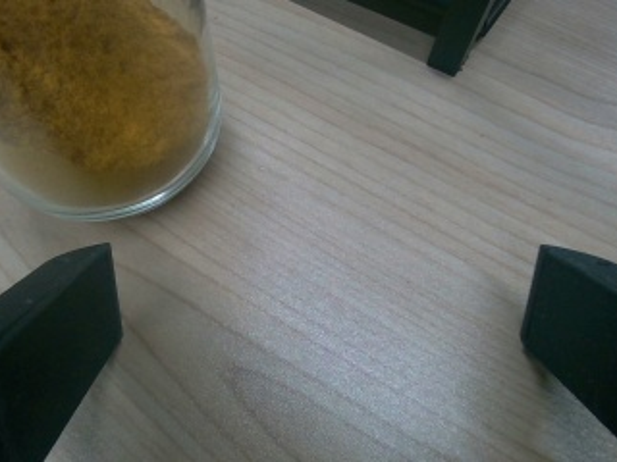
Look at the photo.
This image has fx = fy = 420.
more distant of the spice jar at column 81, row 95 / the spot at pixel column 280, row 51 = spot at pixel column 280, row 51
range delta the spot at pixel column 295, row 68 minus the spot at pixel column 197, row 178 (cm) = 2.8
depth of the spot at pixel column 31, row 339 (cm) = 6.0
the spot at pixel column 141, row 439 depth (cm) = 10.6
